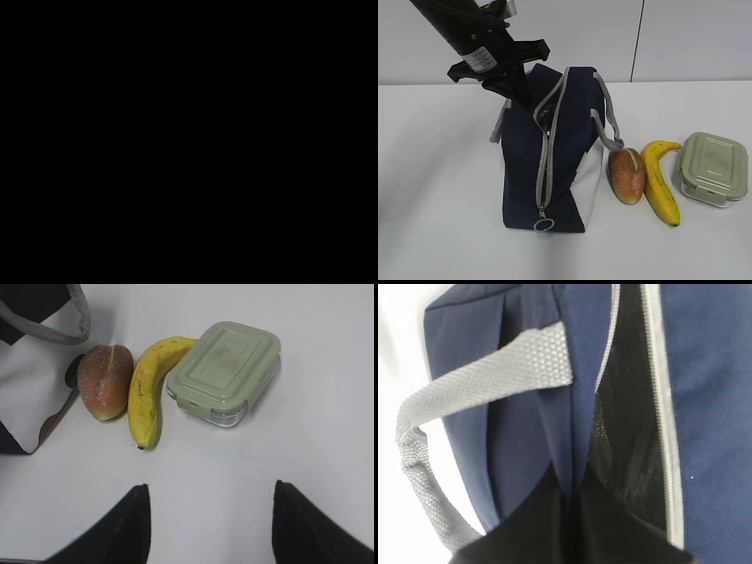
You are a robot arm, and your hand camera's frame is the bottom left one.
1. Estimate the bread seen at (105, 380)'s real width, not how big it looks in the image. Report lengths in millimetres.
I'd estimate 62 mm.
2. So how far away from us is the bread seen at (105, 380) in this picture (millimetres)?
I'd estimate 410 mm.
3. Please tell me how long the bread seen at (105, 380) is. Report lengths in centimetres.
close to 9.7 cm
